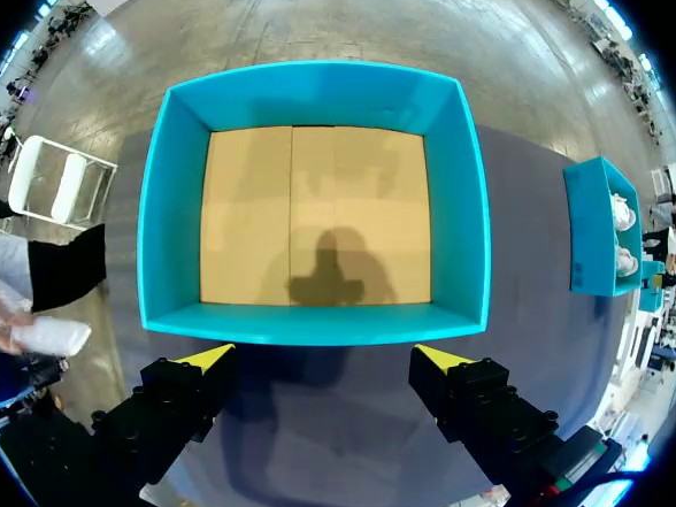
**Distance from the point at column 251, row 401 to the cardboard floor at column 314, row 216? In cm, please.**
32.1cm

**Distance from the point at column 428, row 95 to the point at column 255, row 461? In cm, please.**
68.5cm

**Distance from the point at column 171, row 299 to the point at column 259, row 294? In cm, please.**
12.8cm

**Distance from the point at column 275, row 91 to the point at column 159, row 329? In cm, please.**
31.6cm

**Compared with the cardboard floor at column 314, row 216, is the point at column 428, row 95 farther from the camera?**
no

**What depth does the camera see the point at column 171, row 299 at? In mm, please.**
254mm

